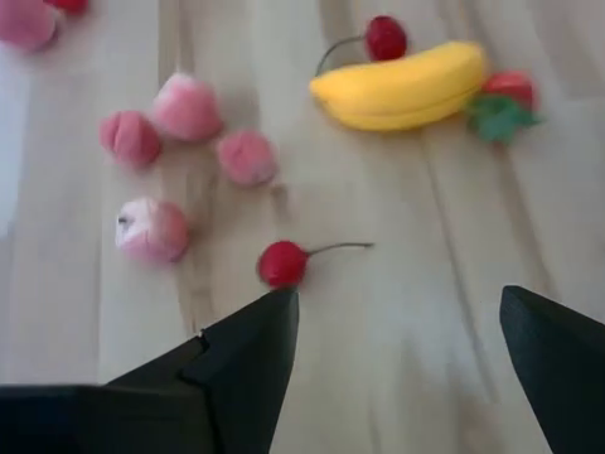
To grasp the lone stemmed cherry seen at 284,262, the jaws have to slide left.
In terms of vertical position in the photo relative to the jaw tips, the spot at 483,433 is further down.
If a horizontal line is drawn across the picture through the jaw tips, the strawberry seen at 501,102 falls above it.
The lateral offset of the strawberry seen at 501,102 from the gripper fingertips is 0.059m right.
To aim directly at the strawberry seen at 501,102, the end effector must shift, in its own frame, up.
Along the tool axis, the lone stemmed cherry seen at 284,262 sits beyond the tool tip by 0.070m.
